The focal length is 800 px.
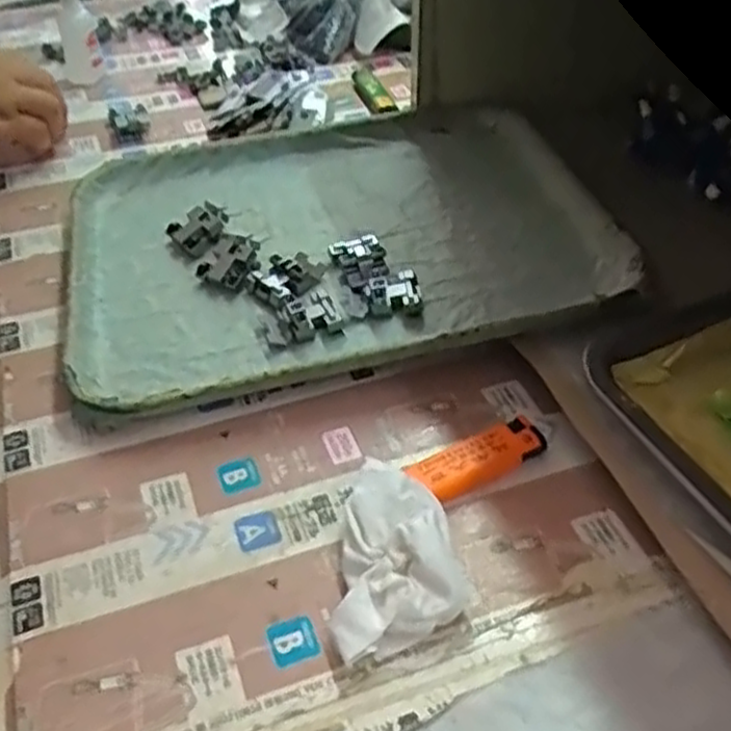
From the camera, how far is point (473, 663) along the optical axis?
334mm

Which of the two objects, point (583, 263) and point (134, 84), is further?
point (134, 84)

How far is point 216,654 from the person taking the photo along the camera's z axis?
0.338m

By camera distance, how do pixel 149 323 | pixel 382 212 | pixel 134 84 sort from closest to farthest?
pixel 149 323, pixel 382 212, pixel 134 84

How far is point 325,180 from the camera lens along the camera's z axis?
589mm

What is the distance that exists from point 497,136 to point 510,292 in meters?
0.190

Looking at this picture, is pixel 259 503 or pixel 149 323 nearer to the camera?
pixel 259 503

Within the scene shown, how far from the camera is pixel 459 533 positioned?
382mm

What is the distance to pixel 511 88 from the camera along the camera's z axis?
0.633 metres

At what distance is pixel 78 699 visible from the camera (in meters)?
0.324

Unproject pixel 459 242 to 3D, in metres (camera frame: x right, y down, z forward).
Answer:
(0.062, -0.081, 0.525)

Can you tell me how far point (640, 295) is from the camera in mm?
451

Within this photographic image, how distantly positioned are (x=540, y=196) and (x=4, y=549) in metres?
0.397

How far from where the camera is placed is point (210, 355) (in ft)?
1.511

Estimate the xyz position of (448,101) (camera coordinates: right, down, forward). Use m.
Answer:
(0.065, -0.206, 0.622)

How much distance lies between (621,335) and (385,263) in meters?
0.150

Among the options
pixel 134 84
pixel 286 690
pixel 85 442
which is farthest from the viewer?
pixel 134 84

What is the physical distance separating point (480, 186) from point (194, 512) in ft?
1.022

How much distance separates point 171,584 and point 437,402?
17.1cm

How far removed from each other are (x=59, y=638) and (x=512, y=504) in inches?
8.54

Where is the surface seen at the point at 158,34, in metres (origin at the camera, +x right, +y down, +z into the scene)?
(-0.215, -0.343, 0.824)

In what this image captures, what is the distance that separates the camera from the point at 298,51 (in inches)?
30.68

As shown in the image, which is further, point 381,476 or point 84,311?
point 84,311
